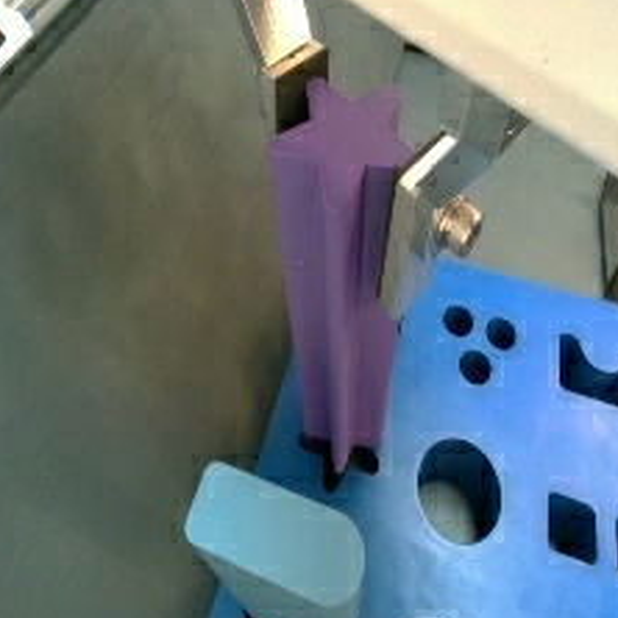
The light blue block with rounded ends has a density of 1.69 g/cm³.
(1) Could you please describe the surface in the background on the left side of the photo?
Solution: It is a plain, dull grey surface.
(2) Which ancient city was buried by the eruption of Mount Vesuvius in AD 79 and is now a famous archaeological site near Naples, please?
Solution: Pompeii
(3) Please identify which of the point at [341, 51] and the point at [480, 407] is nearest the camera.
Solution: the point at [480, 407]
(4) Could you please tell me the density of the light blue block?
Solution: 1.69 g/cm³
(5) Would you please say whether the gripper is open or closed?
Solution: The gripper is closed around an object, with its jaws held apart by it.
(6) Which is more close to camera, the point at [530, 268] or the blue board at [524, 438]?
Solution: the blue board at [524, 438]
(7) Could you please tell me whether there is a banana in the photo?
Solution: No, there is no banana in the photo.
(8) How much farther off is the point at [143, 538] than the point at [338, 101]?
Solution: approx. 8.9 cm
